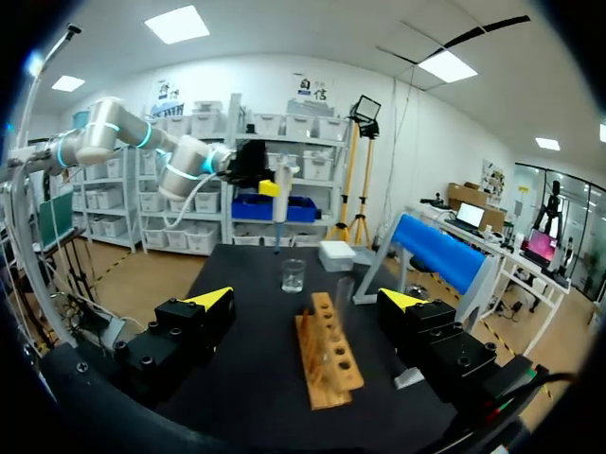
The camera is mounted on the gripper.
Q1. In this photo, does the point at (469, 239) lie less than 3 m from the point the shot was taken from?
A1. yes

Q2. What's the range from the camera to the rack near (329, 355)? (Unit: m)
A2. 0.267 m

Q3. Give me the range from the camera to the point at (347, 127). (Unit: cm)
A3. 181.8 cm

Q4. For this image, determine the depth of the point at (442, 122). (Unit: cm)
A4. 245.3 cm

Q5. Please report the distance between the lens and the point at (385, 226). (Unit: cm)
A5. 280.7 cm

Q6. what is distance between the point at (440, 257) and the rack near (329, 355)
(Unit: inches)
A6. 10.1 in

